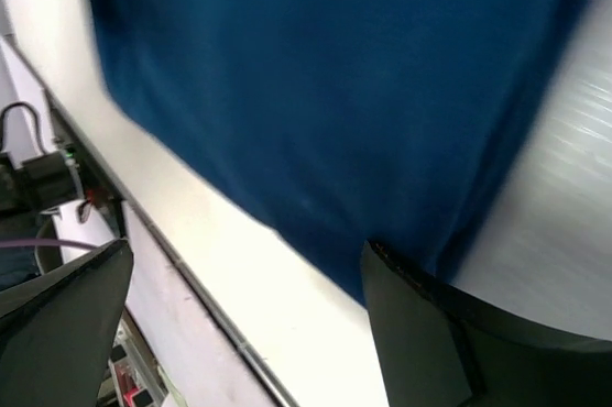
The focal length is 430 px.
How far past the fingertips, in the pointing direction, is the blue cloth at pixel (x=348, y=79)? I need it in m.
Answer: Roughly 0.027 m
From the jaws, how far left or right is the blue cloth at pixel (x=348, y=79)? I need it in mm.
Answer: 31 mm to the right
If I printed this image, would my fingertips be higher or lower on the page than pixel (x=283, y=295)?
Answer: Higher
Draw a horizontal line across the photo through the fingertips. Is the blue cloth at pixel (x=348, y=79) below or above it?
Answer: Above
